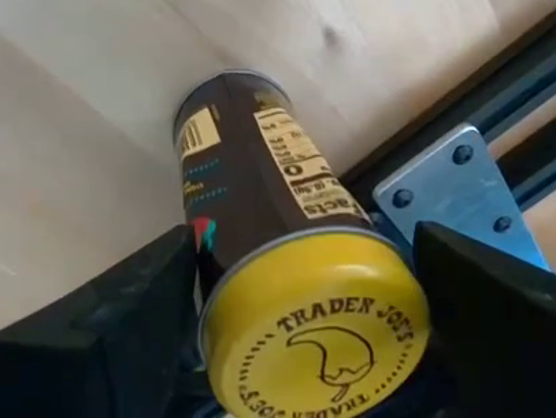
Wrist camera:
1. Which side of the photo, top or bottom, should a crop start from so that the grey bracket disappears before the yellow lid?
top
2. After a quarter turn clockwise of the image, which of the yellow lid or the grey bracket lies closer to the left edge?
the yellow lid
3. Suppose the yellow lid gets carried past the grey bracket to its far side. Would it go right or left across the image?
right
4. If pixel size alone were used to judge real size, would that method overestimate or underestimate the grey bracket relative to the yellow lid?
underestimate
5. Turned a quarter turn clockwise, would the grey bracket sit above the yellow lid in the picture?
no
6. Is it correct to say that the yellow lid sits farther from the camera than the grey bracket?
no
